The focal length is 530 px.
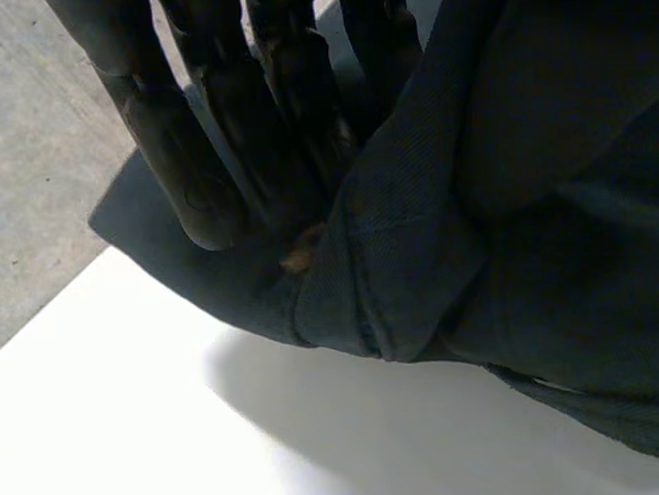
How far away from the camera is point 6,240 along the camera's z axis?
20.27 inches

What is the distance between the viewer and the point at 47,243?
535mm

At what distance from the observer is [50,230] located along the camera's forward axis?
1.754 ft

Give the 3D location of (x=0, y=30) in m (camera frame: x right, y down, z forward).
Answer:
(-0.307, -0.204, 0.496)

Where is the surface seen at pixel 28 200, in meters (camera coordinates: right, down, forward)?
(-0.294, -0.046, 0.522)

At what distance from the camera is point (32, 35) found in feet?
1.675

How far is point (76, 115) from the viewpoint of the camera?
1.767 ft

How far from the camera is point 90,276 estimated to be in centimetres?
50.0

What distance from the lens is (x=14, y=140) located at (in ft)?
1.675

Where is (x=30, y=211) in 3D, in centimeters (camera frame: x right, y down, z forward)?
(-29.3, -3.6, 52.4)

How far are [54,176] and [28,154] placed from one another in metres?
0.030

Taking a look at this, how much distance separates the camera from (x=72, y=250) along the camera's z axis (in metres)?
0.547

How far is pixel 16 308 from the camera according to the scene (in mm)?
525
